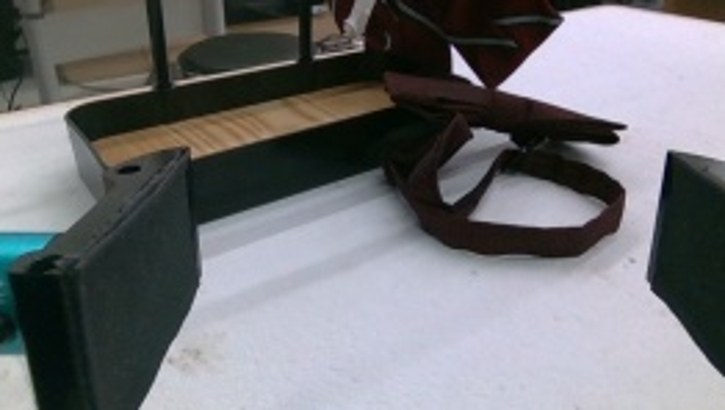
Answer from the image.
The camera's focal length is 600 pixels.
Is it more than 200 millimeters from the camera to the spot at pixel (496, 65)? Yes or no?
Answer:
yes
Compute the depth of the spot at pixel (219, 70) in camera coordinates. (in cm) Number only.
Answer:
121.3
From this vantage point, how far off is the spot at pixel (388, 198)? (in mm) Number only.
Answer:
280
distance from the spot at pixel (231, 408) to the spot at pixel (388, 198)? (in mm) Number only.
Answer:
131
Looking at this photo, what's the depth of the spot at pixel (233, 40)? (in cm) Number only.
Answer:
139.3
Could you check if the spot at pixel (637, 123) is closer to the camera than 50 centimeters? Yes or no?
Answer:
yes
